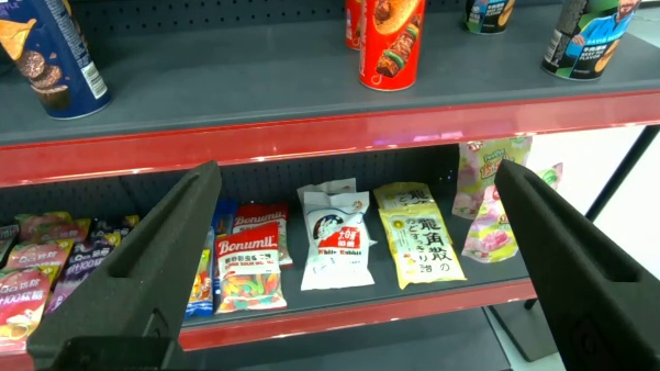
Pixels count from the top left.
Please report the distance between the lens and the spot at x=0, y=349.
1: 40 cm
2: 25 cm
3: 63 cm
4: 99 cm
3
Would you say the spot at x=602, y=23 lies more than 20 cm from where the camera is?
1: No
2: Yes
2
distance the spot at x=602, y=23 and the spot at x=551, y=90
1: 5 cm
2: 1 cm
3: 2 cm
4: 8 cm
4
Distance of the spot at x=99, y=157 from the lens?
1: 37 cm
2: 17 cm
1
Is the spot at x=421, y=347 nearer to the camera than the spot at x=48, y=110, or the other way round?
1: the spot at x=421, y=347
2: the spot at x=48, y=110
2
Measure the straight-line distance from the spot at x=99, y=157 to the spot at x=48, y=110.
1: 4 cm
2: 8 cm
2
What's the spatial distance between the spot at x=421, y=347 and the spot at x=490, y=257?
1: 80 cm
2: 118 cm
3: 54 cm
3
Ranking the spot at x=551, y=90 and the spot at x=490, y=257 by distance from the camera, which comes out farther?
1: the spot at x=490, y=257
2: the spot at x=551, y=90
1
